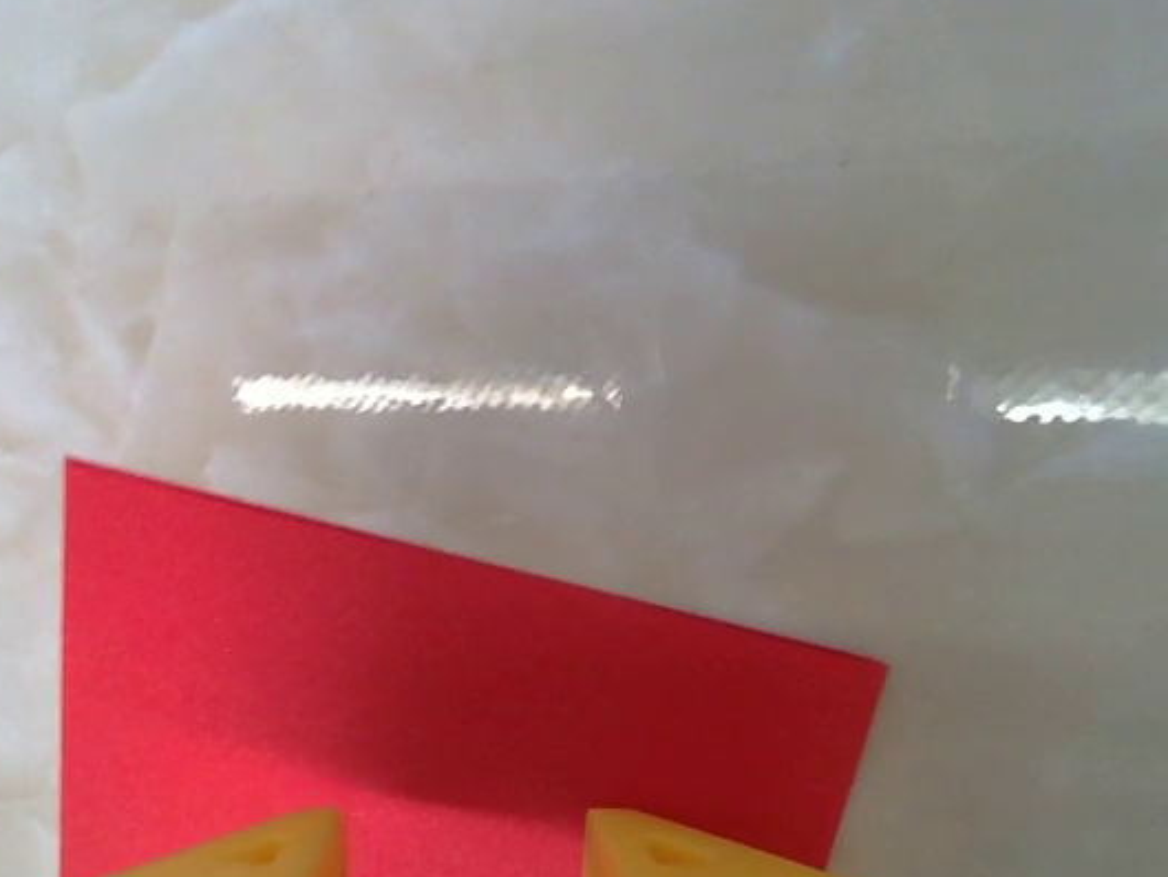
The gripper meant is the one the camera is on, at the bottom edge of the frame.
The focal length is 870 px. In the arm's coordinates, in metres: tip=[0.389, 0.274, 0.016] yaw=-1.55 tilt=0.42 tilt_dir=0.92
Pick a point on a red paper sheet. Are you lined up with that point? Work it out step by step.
Red paper sheet: at (268, 661)
Going straight down, the gripper lands at: (481, 828)
Error right in the image: about -0.027 m
Error up in the image: about 0.017 m
Image right, in the arm's axes = (cos(yaw), sin(yaw)) = (cos(-1.55), sin(-1.55)) = (0.021, -1.000)
Image up, in the arm's axes = (-sin(yaw), cos(yaw)) = (1.000, 0.021)
Move = error right * image right + error up * image up = -0.027 * (0.021, -1.000) + 0.017 * (1.000, 0.021) = (0.016, 0.027) m
New position = tip + move = (0.389, 0.274) + (0.016, 0.027) = (0.405, 0.301) m
Distance to move = sqrt(0.016^2 + 0.027^2) = 0.031 m
Lined up (within 0.02 m)? 0.031 >= 0.02, so no
